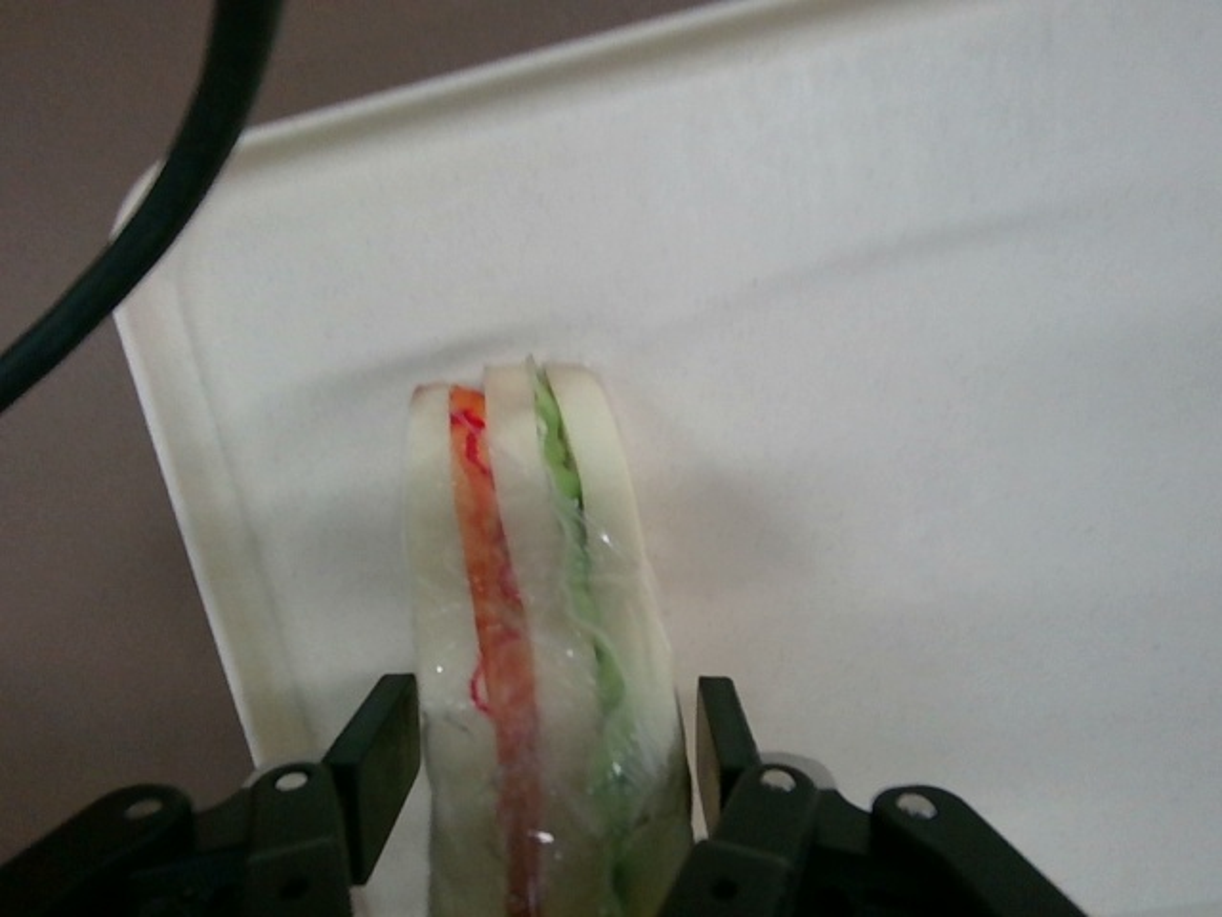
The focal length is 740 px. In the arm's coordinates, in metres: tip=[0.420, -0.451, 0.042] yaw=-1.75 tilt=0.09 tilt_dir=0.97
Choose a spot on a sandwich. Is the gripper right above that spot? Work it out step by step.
Sandwich: at (539, 648)
Where the gripper would land: (561, 705)
Error right in the picture ≈ -0.001 m
Error up in the picture ≈ 0.019 m
Picture right, in the arm's axes = (cos(yaw), sin(yaw)) = (cos(-1.75), sin(-1.75)) = (-0.178, -0.984)
Picture up, in the arm's axes = (-sin(yaw), cos(yaw)) = (0.984, -0.178)
Move = error right × picture right + error up × picture up = -0.001 × (-0.178, -0.984) + 0.019 × (0.984, -0.178) = (0.019, -0.002) m
New position = tip + move = (0.420, -0.451) + (0.019, -0.002) = (0.439, -0.453) m
Length of the move = √(0.019² + (-0.002)²) = 0.019 m
Lined up (within 0.02 m)? 0.019 < 0.02, so yes
